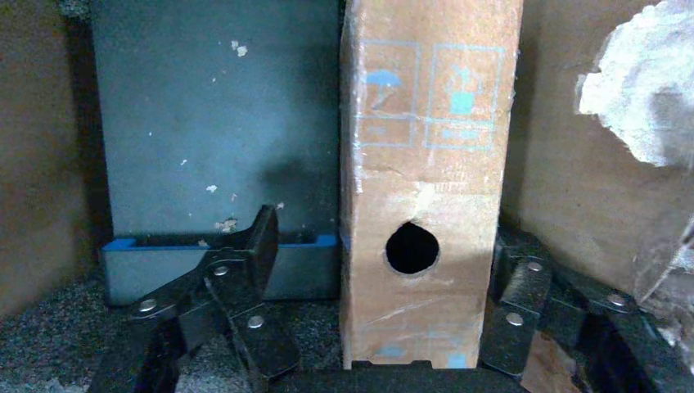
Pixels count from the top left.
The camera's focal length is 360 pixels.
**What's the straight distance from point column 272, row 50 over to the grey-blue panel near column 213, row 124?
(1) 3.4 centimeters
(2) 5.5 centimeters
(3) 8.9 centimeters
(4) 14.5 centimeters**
2

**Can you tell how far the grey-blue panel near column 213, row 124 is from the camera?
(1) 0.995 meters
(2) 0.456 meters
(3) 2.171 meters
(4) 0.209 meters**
4

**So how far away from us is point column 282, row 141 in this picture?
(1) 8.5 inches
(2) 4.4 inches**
1

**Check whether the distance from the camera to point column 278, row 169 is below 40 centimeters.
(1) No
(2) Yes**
2

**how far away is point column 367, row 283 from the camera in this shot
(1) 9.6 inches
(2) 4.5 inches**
2

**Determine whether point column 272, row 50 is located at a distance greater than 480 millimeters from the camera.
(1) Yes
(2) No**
2

